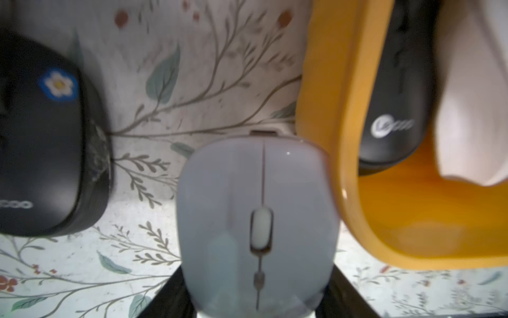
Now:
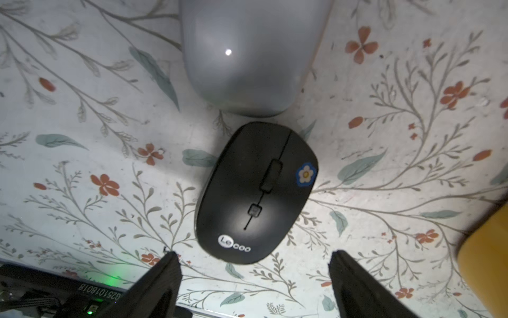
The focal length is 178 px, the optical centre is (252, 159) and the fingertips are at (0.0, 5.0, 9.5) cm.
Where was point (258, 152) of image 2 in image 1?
out of view
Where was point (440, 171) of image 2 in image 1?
[255, 53]
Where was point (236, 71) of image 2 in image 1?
out of view
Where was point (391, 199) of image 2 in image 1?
[226, 107]
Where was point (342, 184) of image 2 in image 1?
[159, 104]
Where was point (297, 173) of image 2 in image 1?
[42, 83]
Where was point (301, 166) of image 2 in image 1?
[45, 72]
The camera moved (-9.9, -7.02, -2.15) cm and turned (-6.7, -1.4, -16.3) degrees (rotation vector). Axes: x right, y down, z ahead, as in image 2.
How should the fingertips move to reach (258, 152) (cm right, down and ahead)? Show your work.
Same point in image 1: out of view, so can't triangulate
Estimated depth ≈ 8.7 cm
Right of the camera = (x - centre x) * depth / focal length = (258 - 252) * 8.7 / 178 = 0.3 cm
Down from the camera = (y - centre y) * depth / focal length = (152 - 159) * 8.7 / 178 = -0.3 cm
Offset = (right, down, depth) - fingertips = (0.3, -0.3, 8.7) - (0.0, 5.0, 9.5) = (0.3, -5.3, -0.8) cm
Between the fingers? no
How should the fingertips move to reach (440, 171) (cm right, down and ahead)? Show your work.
Same point in image 1: (255, 53)
Lens distortion: small
Corrected for the turn = (255, 53) rotated by (6.7, 1.4, 16.3) degrees = (295, 29)
Disparity in x = 295 - 440 = -145 px
Pixels from centre = 295 - 252 = 43 px
Depth = (focal length * move right - pixels from centre * move ahead) / disparity = (178 * (-9.9) - 43 * (-2.15)) / (-145) = (-1762.2 - (-92.45)) / (-145) = -1669.75 / (-145) = 11.5 cm
Right of the camera = (x - centre x) * depth / focal length = (440 - 252) * 11.5 / 178 = 12.1 cm
Down from the camera = (y - centre y) * depth / focal length = (171 - 159) * 11.5 / 178 = 0.8 cm
Offset = (right, down, depth) - fingertips = (12.1, 0.8, 11.5) - (0.0, 5.0, 9.5) = (12.1, -4.2, 2.0) cm
Between the fingers? no
